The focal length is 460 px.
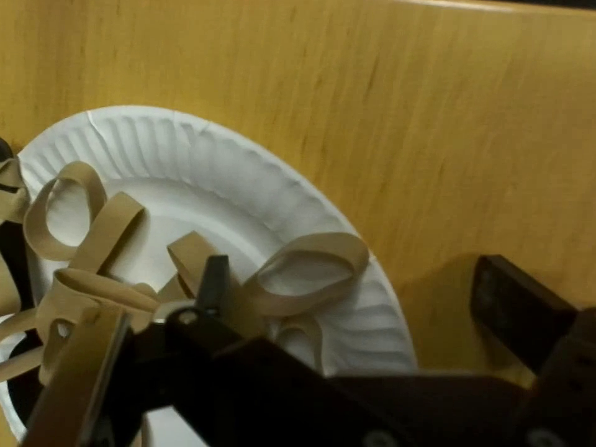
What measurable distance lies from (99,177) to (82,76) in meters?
0.044

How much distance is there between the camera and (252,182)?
165 mm

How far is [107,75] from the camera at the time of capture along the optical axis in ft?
0.619

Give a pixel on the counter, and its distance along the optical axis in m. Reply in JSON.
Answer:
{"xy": [497, 125], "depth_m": 0.147}

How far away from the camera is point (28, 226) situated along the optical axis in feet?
0.661

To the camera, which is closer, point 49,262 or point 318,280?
point 318,280

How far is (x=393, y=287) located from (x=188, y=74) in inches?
4.46

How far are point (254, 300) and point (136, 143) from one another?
79 mm

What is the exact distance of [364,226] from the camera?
6.59 inches

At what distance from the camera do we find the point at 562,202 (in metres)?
0.147

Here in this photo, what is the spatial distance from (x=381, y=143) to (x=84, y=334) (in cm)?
11.0

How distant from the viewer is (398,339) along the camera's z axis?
157 millimetres

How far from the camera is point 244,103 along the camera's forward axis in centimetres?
17.2

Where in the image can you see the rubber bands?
(109, 290)

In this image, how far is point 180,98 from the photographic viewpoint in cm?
18.0

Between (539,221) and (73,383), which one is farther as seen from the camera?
(539,221)

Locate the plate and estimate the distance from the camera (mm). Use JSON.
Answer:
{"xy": [258, 180], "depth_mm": 164}

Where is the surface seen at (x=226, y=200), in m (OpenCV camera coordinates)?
(-0.028, -0.009, 0.175)

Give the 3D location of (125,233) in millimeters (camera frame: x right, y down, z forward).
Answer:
(-76, 4, 195)
